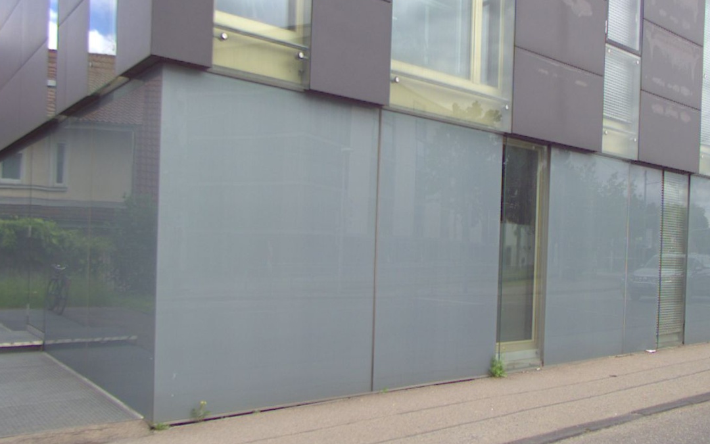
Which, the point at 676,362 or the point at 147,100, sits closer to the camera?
the point at 147,100

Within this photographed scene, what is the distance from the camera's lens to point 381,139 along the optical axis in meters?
7.16

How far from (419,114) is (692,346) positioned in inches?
253

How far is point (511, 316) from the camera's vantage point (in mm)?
8459

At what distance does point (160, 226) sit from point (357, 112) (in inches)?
95.9

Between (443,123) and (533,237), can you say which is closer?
(443,123)

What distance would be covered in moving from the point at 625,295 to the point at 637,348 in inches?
34.0

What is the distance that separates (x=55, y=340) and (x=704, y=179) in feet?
36.3

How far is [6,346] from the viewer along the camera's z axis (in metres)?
9.03

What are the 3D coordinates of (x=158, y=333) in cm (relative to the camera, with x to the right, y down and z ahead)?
(-167, 92, 562)

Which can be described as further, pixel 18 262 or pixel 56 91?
pixel 18 262

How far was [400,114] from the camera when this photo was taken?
23.8 feet

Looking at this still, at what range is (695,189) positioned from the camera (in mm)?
11279

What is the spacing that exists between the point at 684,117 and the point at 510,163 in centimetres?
433

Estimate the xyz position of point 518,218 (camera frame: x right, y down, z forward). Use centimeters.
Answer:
(257, -6, 1010)

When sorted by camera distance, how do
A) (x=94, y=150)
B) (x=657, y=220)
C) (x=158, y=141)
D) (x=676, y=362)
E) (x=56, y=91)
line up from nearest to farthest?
(x=158, y=141) → (x=94, y=150) → (x=56, y=91) → (x=676, y=362) → (x=657, y=220)

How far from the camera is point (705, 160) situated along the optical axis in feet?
38.5

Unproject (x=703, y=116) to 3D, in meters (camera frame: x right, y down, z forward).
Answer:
(5.98, -1.74, 11.01)

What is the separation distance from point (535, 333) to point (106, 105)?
6.05 m

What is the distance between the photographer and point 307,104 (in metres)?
6.56

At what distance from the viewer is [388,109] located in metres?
7.20

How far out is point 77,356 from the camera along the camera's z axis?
843 centimetres

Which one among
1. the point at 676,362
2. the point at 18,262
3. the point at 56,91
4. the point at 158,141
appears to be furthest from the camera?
the point at 18,262
